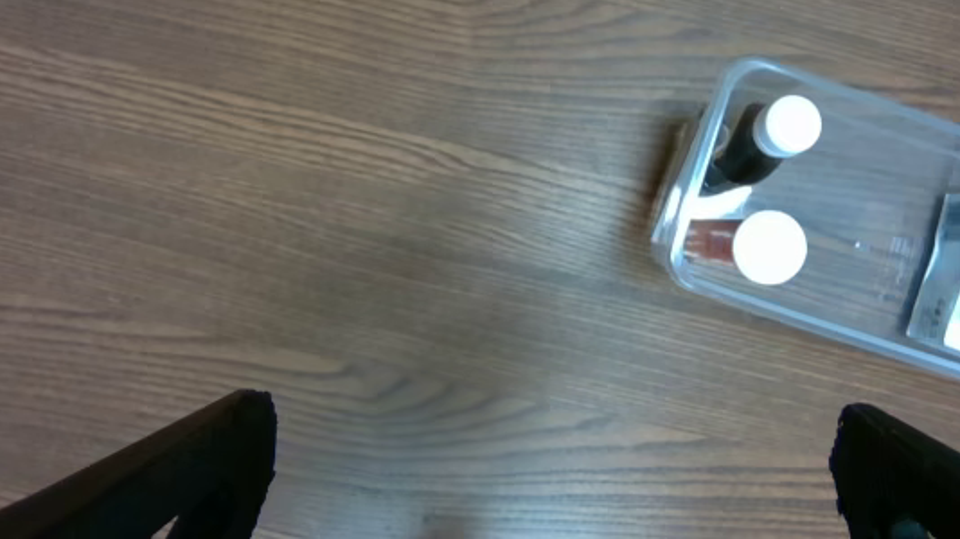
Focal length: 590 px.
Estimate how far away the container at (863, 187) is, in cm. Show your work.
True size ~ 16.2 cm
Edge pixels: (877, 352), (953, 124)
Size in pixels = sqrt((953 - 877)**2 + (352 - 124)**2) = 240 px
Distance from the camera = focal length * true size / size in pixels = 590 * 16.2 / 240 = 39.8 cm
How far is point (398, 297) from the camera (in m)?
0.397
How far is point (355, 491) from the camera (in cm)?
39.1
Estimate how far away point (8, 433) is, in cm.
37.8
